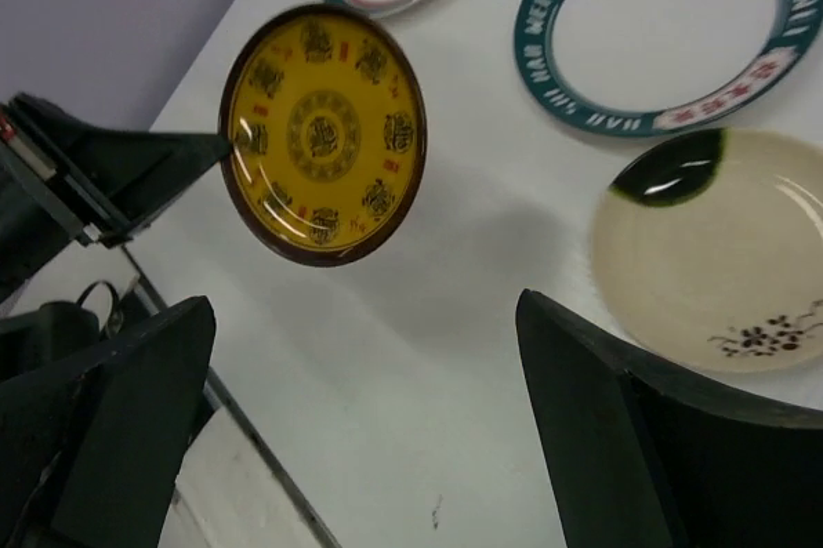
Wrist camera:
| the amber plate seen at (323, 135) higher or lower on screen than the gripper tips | higher |
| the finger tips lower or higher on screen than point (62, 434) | higher |
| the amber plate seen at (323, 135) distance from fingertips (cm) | 20.3 |
